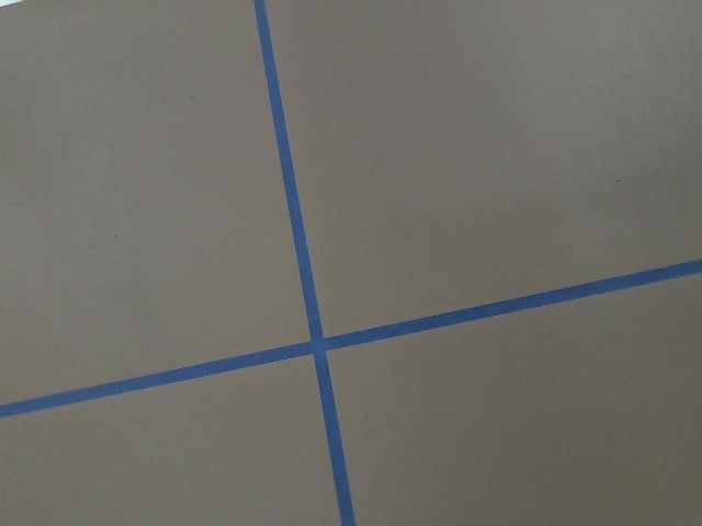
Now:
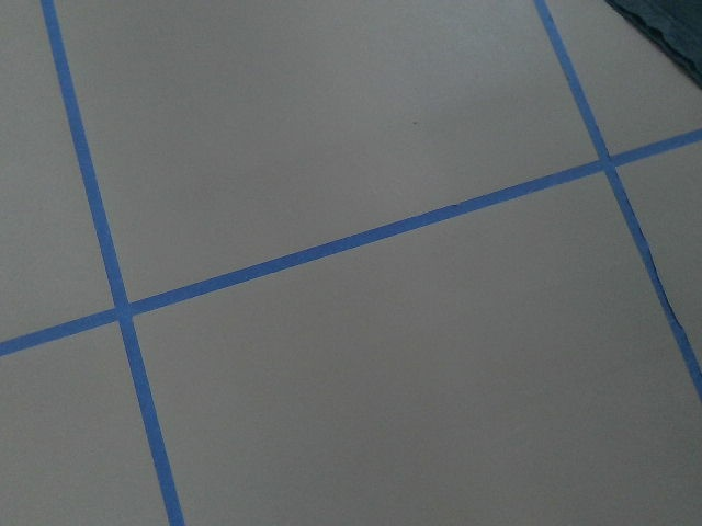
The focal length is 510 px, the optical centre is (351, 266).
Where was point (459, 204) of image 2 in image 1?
[667, 268]
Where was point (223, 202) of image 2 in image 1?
[418, 247]
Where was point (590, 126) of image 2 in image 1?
out of view
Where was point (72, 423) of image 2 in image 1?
[265, 448]
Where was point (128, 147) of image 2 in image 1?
[332, 188]
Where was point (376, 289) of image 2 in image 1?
[572, 350]
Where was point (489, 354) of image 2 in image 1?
[695, 434]
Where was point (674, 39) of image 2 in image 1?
out of view
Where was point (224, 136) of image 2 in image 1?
[423, 182]
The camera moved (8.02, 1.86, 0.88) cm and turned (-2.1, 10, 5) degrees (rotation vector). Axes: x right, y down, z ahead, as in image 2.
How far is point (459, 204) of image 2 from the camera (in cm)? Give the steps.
Match in image 1: (667, 268)
Lens distortion: small
Without the rotation = (667, 268) rotated by (2.1, -10, -5) degrees = (554, 228)
Disparity in x = 554 - 459 = 95 px
Pixels from centre = 554 - 351 = 203 px
Depth = (focal length · move right - pixels from centre · move ahead) / disparity = (510 · 8.02 - 203 · 0.88) / 95 = (4090.2 - 178.64) / 95 = 3911.56 / 95 = 41.2 cm
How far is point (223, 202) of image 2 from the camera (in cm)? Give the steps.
Match in image 1: (418, 247)
Lens distortion: small
Without the rotation = (418, 247) rotated by (2.1, -10, -5) degrees = (326, 227)
Disparity in x = 326 - 223 = 103 px
Pixels from centre = 326 - 351 = -25 px
Depth = (focal length · move right - pixels from centre · move ahead) / disparity = (510 · 8.02 - (-25) · 0.88) / 103 = (4090.2 - (-22)) / 103 = 4112.2 / 103 = 39.9 cm
